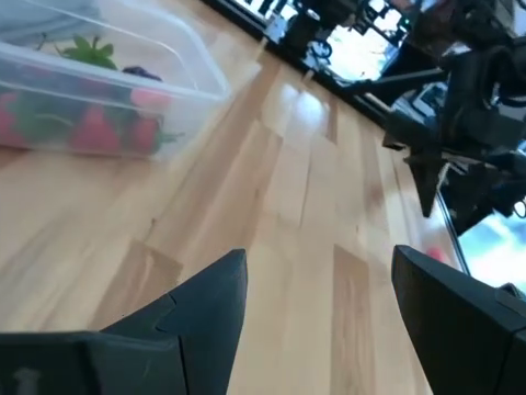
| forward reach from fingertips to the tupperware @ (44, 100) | 4.8 inches |
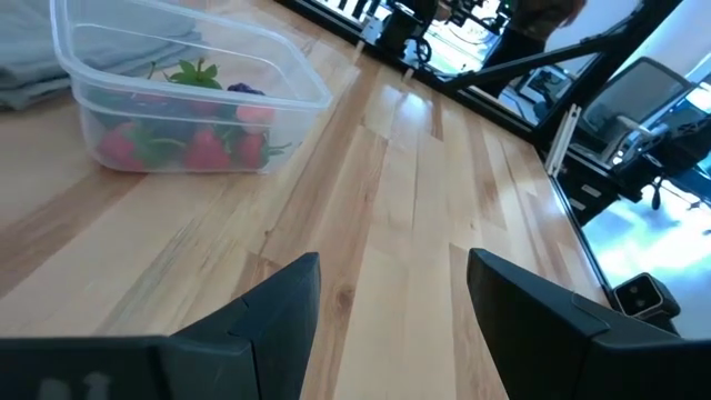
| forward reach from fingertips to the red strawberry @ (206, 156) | 6.4 inches |
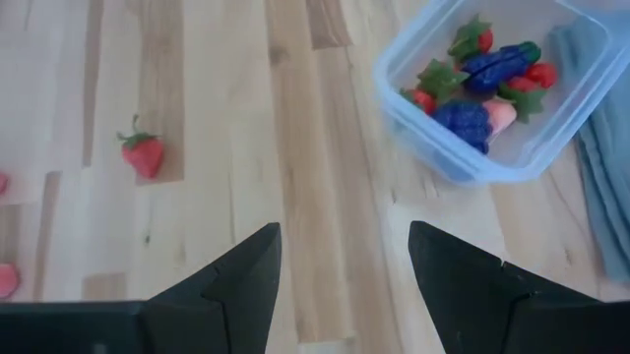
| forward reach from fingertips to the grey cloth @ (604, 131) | 6.4 inches |
